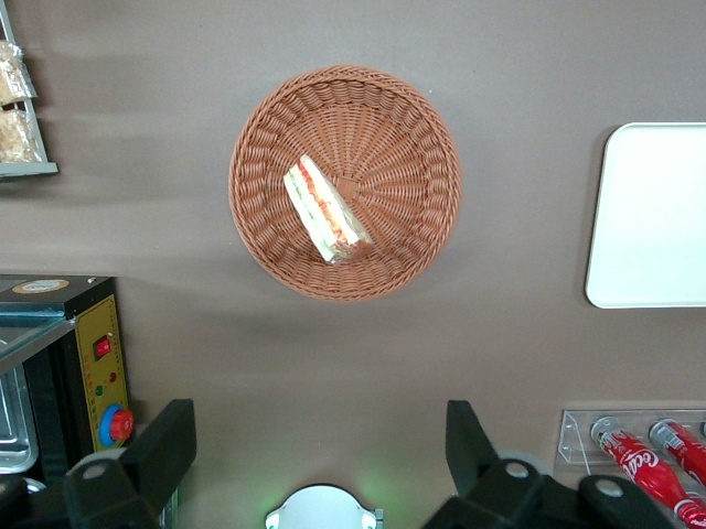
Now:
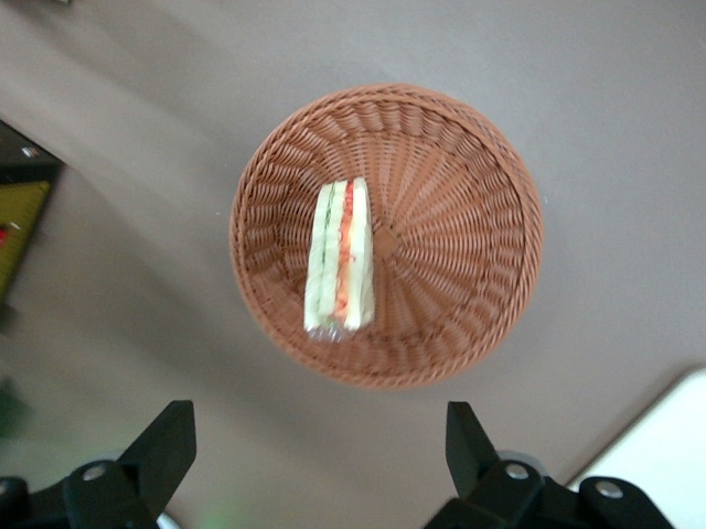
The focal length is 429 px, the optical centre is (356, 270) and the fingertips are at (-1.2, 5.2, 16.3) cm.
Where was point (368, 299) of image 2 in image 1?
[357, 225]
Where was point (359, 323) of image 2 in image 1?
[358, 238]
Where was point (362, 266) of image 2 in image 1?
[337, 204]
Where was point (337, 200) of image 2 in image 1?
[297, 178]
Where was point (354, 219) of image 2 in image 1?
[315, 181]
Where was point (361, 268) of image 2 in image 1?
[337, 206]
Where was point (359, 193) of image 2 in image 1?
[308, 164]
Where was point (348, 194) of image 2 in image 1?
[302, 170]
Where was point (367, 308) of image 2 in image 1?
[359, 230]
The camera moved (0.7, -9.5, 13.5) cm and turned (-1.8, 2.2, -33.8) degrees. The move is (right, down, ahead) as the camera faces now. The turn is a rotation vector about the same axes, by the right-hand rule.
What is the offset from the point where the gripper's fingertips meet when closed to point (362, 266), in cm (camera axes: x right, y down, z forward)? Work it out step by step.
Match in image 1: (337, 204)
Lens distortion: small
Corrected for the turn = (337, 204) rotated by (1.8, -2.2, 33.8) degrees = (365, 187)
Shift in y = 187 - 266 = -79 px
Pixels from centre = 187 - 270 = -83 px
Depth = (focal length * move down - pixels from centre * move ahead) / shift = (429 * (-9.5) - (-83) * 13.5) / (-79) = (-4075.5 - (-1120.5)) / (-79) = -2955 / (-79) = 37.4 cm
Right of the camera = (x - centre x) * depth / focal length = (362 - 356) * 37.4 / 429 = 0.5 cm
Down from the camera = (y - centre y) * depth / focal length = (266 - 270) * 37.4 / 429 = -0.3 cm
From the fingertips = (right, down, depth) - fingertips = (0.5, -0.3, 37.4) - (-1.2, 5.2, 16.3) = (1.7, -5.5, 21.1) cm
Between the fingers? no
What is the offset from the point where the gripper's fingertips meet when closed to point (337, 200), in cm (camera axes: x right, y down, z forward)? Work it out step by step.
Match in image 1: (297, 178)
Lens distortion: small
Corrected for the turn = (297, 178) rotated by (1.8, -2.2, 33.8) degrees = (346, 142)
Shift in y = 142 - 200 = -58 px
Pixels from centre = 142 - 270 = -128 px
Depth = (focal length * move down - pixels from centre * move ahead) / shift = (429 * (-9.5) - (-128) * 13.5) / (-58) = (-4075.5 - (-1728)) / (-58) = -2347.5 / (-58) = 40.5 cm
Right of the camera = (x - centre x) * depth / focal length = (337 - 356) * 40.5 / 429 = -1.8 cm
Down from the camera = (y - centre y) * depth / focal length = (200 - 270) * 40.5 / 429 = -6.6 cm
From the fingertips = (right, down, depth) - fingertips = (-1.8, -6.6, 40.5) - (-1.2, 5.2, 16.3) = (-0.6, -11.8, 24.2) cm
Between the fingers? no
